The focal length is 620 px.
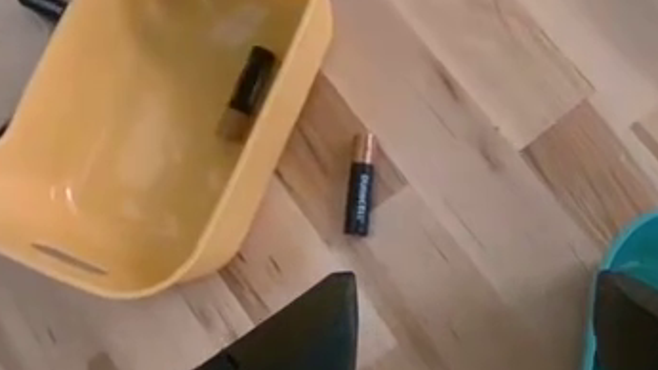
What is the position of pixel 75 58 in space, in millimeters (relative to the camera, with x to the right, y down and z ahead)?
(-103, -52, 276)

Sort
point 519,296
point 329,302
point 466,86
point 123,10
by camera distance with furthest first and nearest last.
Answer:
1. point 123,10
2. point 466,86
3. point 519,296
4. point 329,302

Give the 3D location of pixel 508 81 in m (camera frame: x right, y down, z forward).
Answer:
(0.078, -0.045, 0.261)

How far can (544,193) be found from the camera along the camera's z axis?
0.249 m

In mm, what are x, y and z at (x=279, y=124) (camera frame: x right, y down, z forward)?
(-19, -24, 255)

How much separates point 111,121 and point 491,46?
0.562ft

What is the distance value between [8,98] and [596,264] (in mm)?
273

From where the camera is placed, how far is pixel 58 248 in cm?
27.7

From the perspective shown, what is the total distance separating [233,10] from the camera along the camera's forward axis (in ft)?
0.968

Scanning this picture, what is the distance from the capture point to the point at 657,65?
24.8 cm

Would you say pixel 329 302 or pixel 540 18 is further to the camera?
pixel 540 18

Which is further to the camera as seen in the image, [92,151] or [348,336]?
[92,151]

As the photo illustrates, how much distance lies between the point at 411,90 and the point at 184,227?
0.114 m

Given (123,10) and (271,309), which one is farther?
(123,10)

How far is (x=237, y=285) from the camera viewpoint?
0.886 feet

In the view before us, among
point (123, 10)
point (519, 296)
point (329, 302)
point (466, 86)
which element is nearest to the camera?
point (329, 302)

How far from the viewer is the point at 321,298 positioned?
0.095 meters

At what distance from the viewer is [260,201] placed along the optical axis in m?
0.272

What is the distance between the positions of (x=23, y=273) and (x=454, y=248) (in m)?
0.188

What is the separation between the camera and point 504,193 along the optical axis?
0.829ft

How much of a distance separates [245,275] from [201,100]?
8.1cm

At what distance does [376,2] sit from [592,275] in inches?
5.98

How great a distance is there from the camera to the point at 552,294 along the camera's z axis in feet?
0.790
